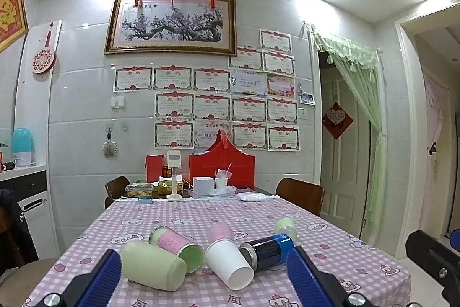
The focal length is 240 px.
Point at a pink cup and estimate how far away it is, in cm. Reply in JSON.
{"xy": [218, 231], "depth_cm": 55.1}
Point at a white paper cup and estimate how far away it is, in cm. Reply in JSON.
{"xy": [223, 255], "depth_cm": 41.9}
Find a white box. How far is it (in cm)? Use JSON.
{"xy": [201, 184], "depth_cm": 125.8}
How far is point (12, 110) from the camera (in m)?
1.31
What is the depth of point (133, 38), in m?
1.43
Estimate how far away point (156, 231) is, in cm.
51.8
